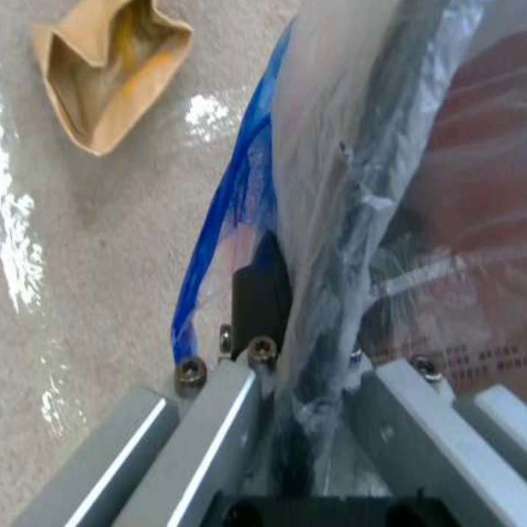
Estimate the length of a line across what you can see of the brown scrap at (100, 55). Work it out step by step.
Physical size: about 13.1 cm
Edges: (61, 19), (153, 104)
Size in pixels = sqrt((153 - 61)^2 + (104 - 19)^2) = 125 px
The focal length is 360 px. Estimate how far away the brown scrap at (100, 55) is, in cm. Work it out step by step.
Depth = focal length * physical size / size in pixels = 360 * 13.1 / 125 = 37.7 cm
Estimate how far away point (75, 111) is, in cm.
38.8
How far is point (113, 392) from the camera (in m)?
0.43
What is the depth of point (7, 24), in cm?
37.1
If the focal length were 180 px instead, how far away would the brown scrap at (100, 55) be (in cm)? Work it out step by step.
Depth = focal length * physical size / size in pixels = 180 * 13.1 / 125 = 18.9 cm
